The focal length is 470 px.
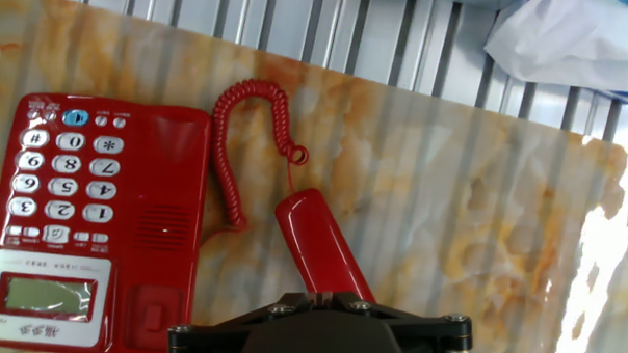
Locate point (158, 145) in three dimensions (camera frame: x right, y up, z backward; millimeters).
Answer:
(-128, 25, -392)

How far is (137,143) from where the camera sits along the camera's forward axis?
1.282ft

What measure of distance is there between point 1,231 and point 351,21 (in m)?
0.338

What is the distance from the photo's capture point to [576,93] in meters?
0.419

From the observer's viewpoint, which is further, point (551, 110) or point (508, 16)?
point (551, 110)

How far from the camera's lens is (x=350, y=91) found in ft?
1.373

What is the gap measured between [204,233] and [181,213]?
0.044 metres

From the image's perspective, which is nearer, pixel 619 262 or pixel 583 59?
pixel 583 59

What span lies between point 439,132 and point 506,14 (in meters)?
0.110

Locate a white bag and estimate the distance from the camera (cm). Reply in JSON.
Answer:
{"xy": [568, 38], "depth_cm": 36.8}

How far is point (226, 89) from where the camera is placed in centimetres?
41.5

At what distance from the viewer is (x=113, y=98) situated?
0.420 m

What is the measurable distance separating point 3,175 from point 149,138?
0.120 meters

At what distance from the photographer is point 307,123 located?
42.1 cm

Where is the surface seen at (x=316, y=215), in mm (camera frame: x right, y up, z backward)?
(2, -34, -403)

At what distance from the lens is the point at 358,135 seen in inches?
16.57

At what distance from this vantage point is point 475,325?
1.417 feet

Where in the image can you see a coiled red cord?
(221, 142)
